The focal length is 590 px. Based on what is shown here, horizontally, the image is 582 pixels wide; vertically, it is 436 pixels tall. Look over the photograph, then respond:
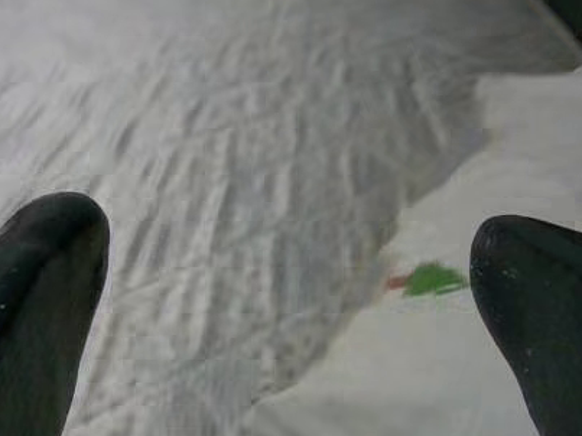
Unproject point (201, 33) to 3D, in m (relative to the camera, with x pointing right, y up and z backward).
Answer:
(-0.153, 0.314, -0.987)

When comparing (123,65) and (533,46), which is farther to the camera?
(533,46)

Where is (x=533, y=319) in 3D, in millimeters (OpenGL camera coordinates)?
(35, -15, -88)

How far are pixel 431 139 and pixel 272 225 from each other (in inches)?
11.75

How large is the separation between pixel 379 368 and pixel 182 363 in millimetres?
179

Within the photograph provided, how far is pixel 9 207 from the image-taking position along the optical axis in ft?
1.97

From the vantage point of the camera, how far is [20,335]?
0.07 meters

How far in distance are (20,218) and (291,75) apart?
0.85 m

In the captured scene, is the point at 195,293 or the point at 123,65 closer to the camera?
the point at 195,293

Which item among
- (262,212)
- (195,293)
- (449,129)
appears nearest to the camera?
(195,293)

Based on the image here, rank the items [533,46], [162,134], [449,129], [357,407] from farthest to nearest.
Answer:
[533,46], [449,129], [162,134], [357,407]

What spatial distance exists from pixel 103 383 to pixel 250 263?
0.605 ft

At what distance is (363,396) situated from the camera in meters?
0.37

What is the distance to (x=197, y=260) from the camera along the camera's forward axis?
57.4 centimetres

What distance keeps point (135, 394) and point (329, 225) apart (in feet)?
0.92

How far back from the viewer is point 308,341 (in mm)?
518

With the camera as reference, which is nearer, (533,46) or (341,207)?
(341,207)

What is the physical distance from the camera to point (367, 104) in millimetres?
859

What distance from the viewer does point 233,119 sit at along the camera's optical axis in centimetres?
78.7

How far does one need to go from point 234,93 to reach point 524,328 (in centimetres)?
78.3

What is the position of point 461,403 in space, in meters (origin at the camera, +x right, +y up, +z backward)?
(0.098, -0.107, -0.350)

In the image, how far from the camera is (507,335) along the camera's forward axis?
0.10 meters

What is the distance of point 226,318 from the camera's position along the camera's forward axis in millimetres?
525
